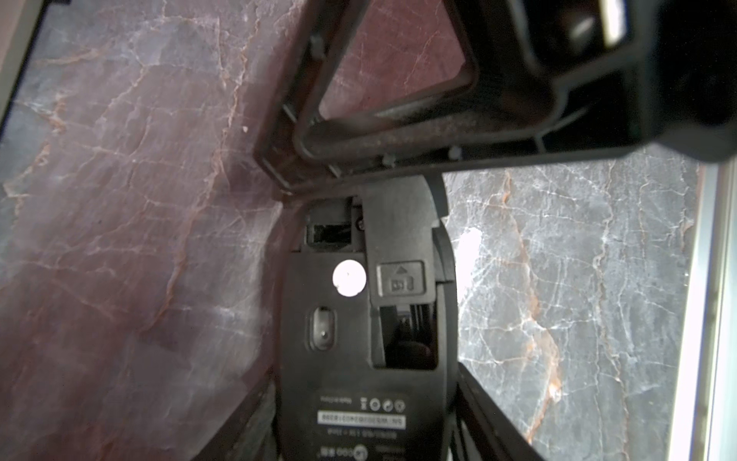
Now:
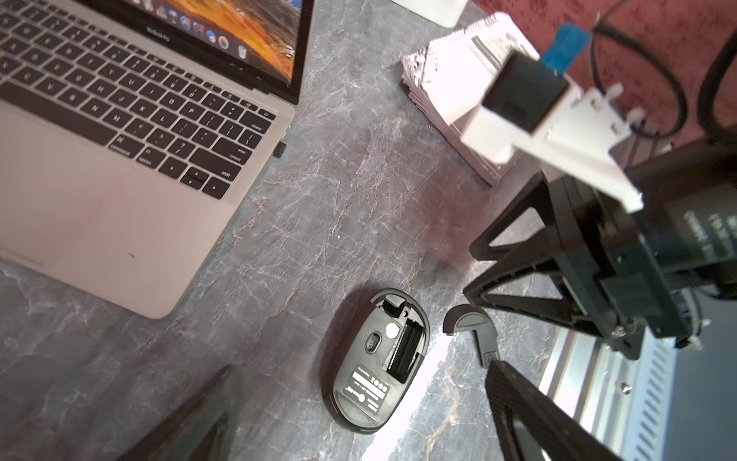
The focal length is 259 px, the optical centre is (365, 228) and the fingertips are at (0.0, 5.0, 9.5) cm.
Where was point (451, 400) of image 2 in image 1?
[543, 358]
